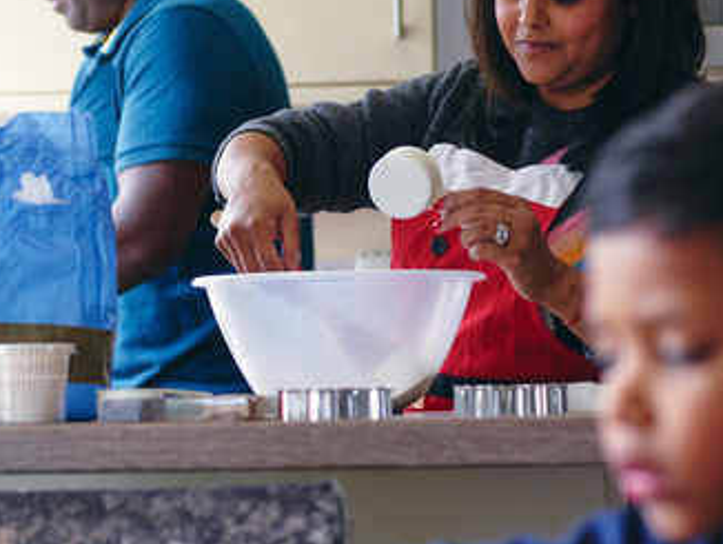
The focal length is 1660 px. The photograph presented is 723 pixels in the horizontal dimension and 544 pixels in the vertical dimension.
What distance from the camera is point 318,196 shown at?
176 cm

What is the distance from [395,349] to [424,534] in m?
0.17

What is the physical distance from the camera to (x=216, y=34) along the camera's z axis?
72.1 inches

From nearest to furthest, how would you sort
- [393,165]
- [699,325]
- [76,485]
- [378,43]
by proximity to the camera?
[699,325] → [76,485] → [393,165] → [378,43]

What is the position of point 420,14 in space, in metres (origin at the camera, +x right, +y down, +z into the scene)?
(0.10, -0.44, 2.80)

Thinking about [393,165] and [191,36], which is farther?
[191,36]

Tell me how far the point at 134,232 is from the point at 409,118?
322mm

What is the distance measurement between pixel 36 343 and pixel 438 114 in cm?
64

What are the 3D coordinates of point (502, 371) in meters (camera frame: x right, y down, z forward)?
(0.14, 0.10, 1.62)

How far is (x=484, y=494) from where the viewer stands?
1.18 m

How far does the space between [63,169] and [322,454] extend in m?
0.42

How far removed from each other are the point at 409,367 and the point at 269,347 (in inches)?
4.4

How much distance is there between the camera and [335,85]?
281cm

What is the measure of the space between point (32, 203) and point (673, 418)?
82 centimetres

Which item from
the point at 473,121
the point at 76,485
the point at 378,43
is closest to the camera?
the point at 76,485

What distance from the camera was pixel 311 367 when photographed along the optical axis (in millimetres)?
1300

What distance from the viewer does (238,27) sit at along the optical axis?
1.87 m

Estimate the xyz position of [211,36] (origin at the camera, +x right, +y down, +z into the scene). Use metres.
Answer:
(-0.17, -0.26, 1.82)

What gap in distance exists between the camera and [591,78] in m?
1.67

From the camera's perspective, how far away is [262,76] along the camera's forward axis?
1.88 metres

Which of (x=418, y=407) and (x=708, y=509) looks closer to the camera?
(x=708, y=509)

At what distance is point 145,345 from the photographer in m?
1.92
